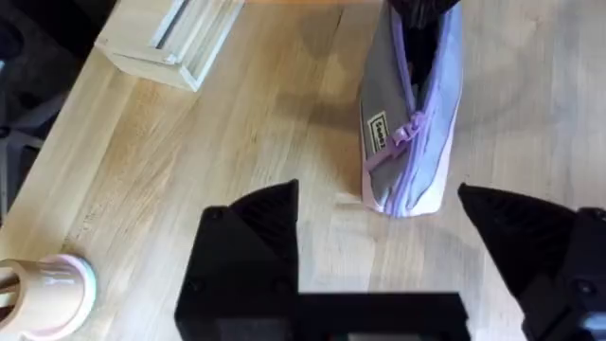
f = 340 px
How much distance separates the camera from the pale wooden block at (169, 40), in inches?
15.0 in
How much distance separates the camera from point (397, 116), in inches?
10.7 in
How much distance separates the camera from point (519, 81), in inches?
13.8 in
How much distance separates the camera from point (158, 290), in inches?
13.2 in
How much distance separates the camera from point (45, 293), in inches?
11.6 in
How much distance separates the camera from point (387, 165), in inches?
11.3 in
